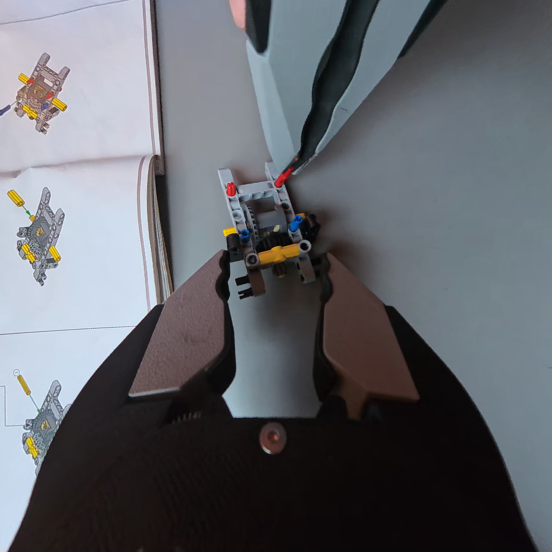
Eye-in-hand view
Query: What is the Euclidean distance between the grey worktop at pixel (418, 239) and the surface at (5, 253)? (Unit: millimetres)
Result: 286 mm
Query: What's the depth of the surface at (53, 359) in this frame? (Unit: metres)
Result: 0.161 m
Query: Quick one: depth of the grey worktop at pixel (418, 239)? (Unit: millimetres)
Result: 154 mm
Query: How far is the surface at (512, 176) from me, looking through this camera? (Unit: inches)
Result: 6.0 in
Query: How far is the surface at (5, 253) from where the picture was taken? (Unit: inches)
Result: 6.5 in
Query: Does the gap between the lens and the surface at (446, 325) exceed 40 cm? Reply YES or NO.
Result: NO
